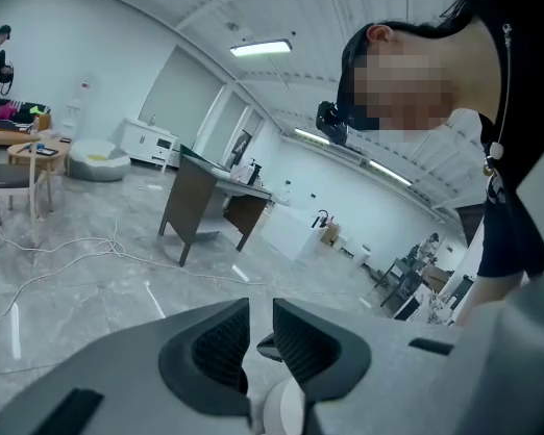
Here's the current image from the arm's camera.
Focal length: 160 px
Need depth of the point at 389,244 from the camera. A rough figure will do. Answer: 398 cm
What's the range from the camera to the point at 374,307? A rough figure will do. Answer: 204 cm
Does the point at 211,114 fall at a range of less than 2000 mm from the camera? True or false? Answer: false
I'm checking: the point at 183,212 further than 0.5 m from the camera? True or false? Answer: true
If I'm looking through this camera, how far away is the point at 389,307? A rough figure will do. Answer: 224 cm
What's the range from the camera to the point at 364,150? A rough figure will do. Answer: 368 cm
